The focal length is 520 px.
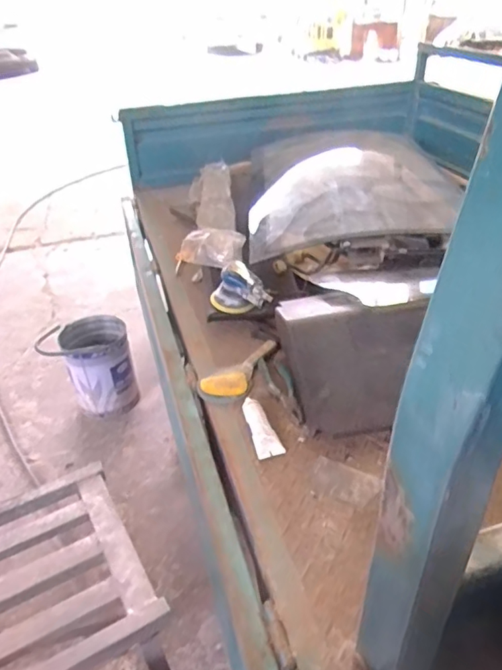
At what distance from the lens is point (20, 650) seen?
74.4 cm

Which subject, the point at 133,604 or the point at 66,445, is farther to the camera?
the point at 66,445

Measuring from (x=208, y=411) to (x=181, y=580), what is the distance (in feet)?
2.378

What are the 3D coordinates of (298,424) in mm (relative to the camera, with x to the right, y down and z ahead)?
(96, 179, 1040)

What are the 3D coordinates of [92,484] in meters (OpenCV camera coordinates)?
(-0.305, 0.287, 1.001)

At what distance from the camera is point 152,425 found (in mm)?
2159

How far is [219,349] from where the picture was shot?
4.266ft

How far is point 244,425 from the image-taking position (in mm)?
1050

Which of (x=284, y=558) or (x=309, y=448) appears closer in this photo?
(x=284, y=558)

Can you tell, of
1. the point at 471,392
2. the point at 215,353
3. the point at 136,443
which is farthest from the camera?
the point at 136,443

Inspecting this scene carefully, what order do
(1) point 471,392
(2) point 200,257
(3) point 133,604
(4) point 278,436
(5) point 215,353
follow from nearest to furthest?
1. (1) point 471,392
2. (3) point 133,604
3. (4) point 278,436
4. (5) point 215,353
5. (2) point 200,257

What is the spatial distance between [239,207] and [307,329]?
3.037 ft

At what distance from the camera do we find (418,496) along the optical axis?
0.881 ft

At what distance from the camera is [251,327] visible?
133.4 cm

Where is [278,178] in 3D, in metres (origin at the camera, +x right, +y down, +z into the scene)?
(0.118, -0.678, 2.253)

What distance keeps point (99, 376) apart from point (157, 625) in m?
1.457

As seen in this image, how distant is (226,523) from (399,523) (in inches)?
24.71

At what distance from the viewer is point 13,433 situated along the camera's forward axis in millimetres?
2140

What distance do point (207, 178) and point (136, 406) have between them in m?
1.003

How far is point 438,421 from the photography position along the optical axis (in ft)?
0.796

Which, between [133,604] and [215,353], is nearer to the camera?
[133,604]

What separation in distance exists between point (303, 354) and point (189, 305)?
1.520 feet

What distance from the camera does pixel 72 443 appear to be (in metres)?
2.144
